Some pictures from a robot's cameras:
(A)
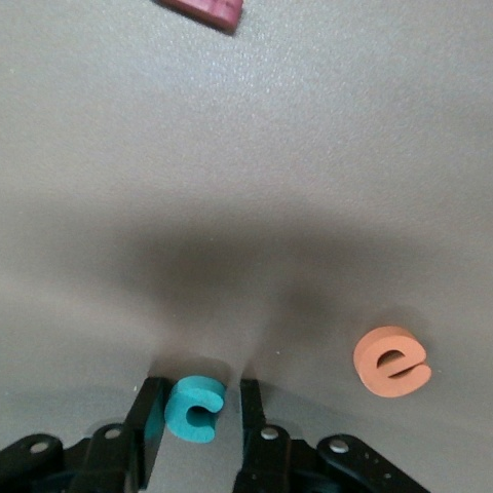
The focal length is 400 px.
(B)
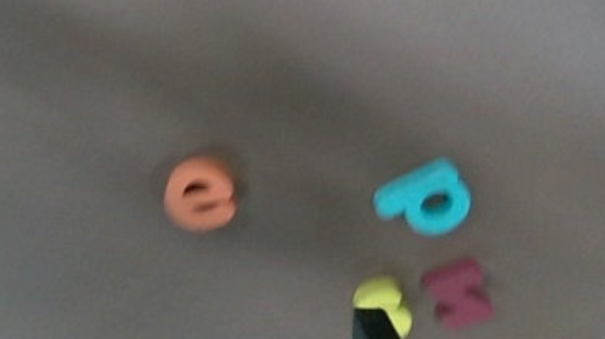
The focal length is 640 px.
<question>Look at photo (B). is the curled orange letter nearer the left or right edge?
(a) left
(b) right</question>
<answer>(a)</answer>
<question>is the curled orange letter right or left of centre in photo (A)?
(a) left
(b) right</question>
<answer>(b)</answer>
